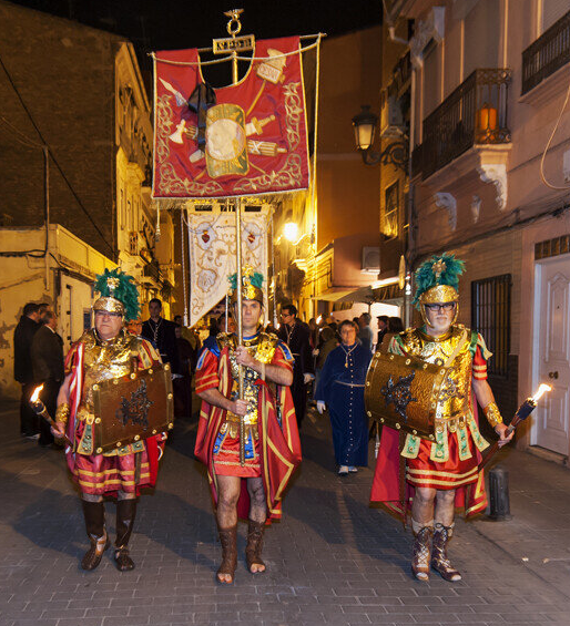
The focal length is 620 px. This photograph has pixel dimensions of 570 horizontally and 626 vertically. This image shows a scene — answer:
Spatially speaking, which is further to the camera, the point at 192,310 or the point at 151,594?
the point at 192,310

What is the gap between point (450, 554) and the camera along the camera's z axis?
5079mm

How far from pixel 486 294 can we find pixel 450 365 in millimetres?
7127

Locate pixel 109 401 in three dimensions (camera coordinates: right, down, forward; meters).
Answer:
(-1.25, 0.63, 4.45)

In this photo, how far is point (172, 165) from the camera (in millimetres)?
5131

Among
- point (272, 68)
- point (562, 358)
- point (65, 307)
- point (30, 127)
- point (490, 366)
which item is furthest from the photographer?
point (30, 127)

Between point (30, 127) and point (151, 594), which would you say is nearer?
point (151, 594)

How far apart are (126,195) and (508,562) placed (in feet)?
80.7

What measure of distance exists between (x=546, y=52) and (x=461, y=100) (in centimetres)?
251

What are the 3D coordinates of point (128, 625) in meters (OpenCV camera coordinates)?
(-0.95, 1.90, 3.80)

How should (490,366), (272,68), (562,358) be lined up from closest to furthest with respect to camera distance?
(272,68)
(562,358)
(490,366)

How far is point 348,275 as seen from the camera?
22721 mm

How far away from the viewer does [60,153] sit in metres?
22.8

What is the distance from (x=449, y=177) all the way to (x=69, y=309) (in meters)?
11.0

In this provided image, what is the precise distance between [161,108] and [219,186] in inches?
35.1

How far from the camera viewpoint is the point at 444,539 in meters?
4.63

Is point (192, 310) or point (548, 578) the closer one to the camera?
point (548, 578)

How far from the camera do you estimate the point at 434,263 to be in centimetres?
473

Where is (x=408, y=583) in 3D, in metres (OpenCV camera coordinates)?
(0.88, 1.93, 4.49)

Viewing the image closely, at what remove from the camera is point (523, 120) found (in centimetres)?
972

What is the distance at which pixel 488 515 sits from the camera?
6.03m

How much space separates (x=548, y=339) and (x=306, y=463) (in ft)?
12.5

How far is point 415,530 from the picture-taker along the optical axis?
461cm
